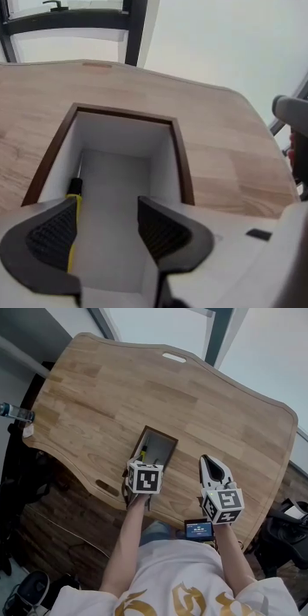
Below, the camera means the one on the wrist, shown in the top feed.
**Question:** what depth is the box at (x=172, y=139) at
Roughly is fine. Tell me briefly.
**Answer:** Somewhere near 145 mm.

**Question:** Where along the depth axis is the screwdriver at (x=74, y=192), counting from the camera? Roughly is fine. Tell me briefly.
**Answer:** About 141 mm.

**Question:** If I'm looking through this camera, how far away is the point at (x=152, y=201)? Roughly is fine. Answer in a sentence.
**Answer:** Its depth is about 87 mm.

**Question:** What's the distance to the point at (x=168, y=66) from the camera position? Roughly is fine. Tell me briefly.
**Answer:** 804 mm from the camera.

**Question:** Distance of the point at (x=119, y=133) from the lens? Roughly is fine. Answer in a sentence.
**Answer:** It's roughly 163 mm from the lens.

**Question:** Depth of the point at (x=206, y=181) from the viewer? Roughly is fine. Tell me briefly.
**Answer:** About 246 mm.

